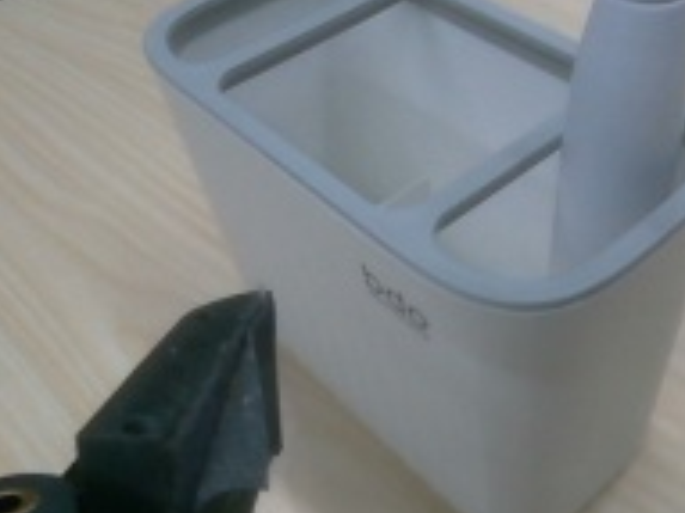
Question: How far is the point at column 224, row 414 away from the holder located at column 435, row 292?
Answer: 69 mm

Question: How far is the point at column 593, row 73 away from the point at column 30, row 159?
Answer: 301 mm

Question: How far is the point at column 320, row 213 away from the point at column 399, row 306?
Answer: 26 mm

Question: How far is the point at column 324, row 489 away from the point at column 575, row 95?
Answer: 146 mm

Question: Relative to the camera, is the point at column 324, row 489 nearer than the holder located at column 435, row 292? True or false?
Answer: False

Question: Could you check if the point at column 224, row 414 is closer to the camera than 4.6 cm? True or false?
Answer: False

